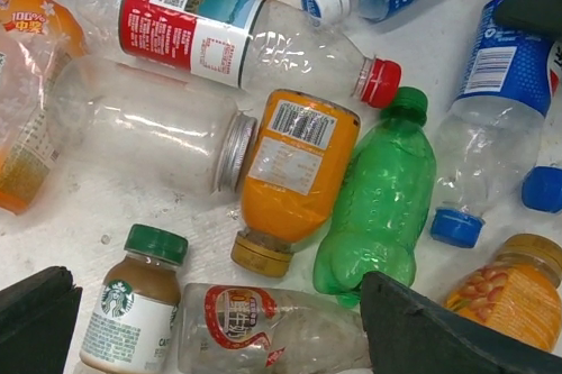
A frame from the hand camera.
> Does nudging the green bottle at 379,218 on its left side, as the camera sees it, move it farther or closer, relative to the blue cap at 547,190?
Closer.
> Mirror this picture across its horizontal midline: is the blue cap at 547,190 now right or left of centre?
Right.
> With x increasing rightward, is the step dx from the image centre to the green bottle at 379,218 positive?
Yes.
